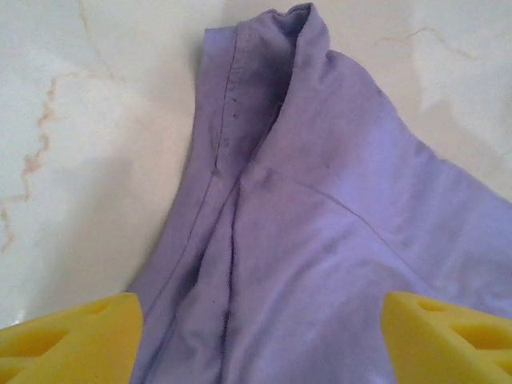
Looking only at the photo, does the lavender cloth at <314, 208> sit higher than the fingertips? yes
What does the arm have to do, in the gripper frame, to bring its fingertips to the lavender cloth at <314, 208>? 3.4 centimeters to the right; 2.4 centimeters down; 10.6 centimeters forward
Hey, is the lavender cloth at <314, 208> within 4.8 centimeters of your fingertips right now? no
